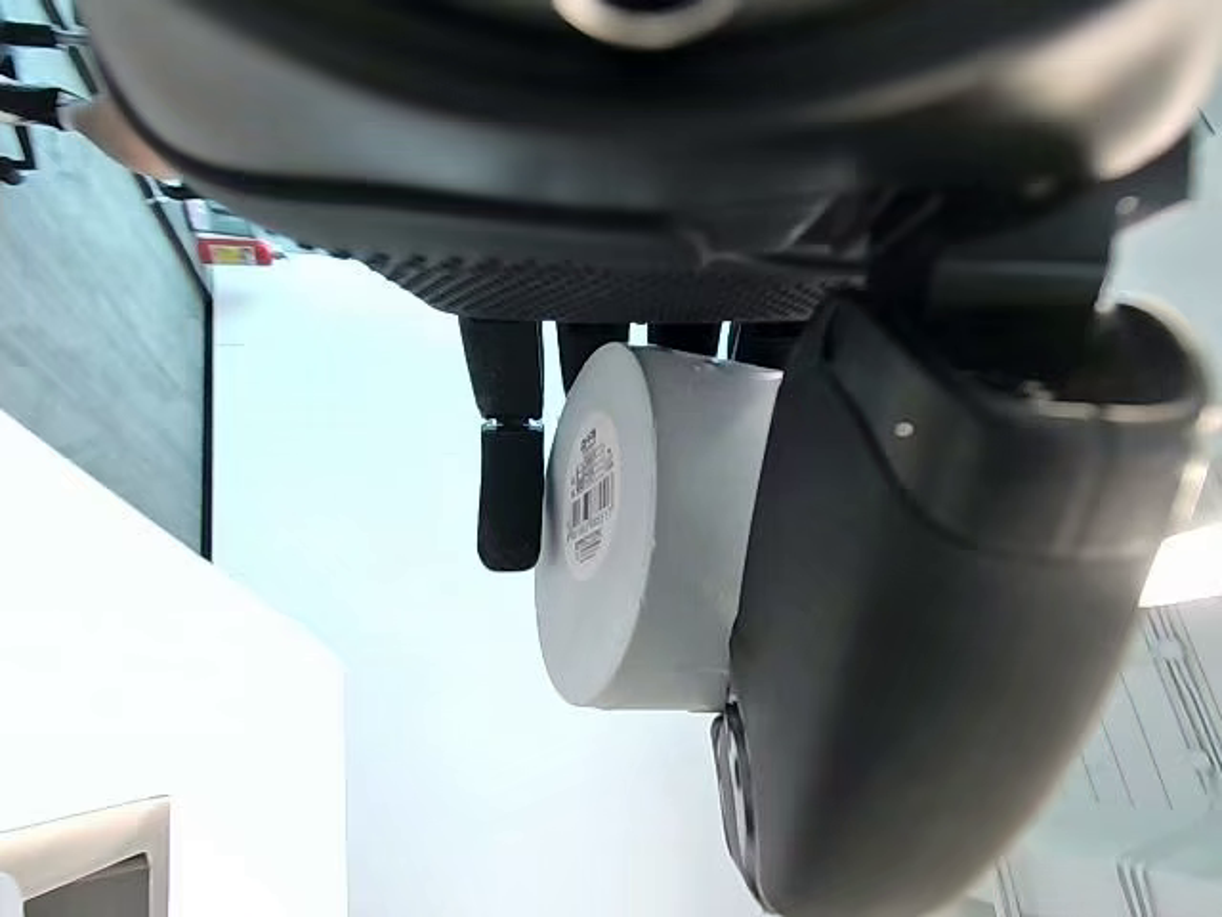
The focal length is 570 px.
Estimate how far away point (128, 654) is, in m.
0.292
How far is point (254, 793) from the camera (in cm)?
47.9
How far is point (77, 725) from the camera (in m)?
0.242
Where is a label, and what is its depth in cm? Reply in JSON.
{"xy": [592, 482], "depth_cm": 10.2}
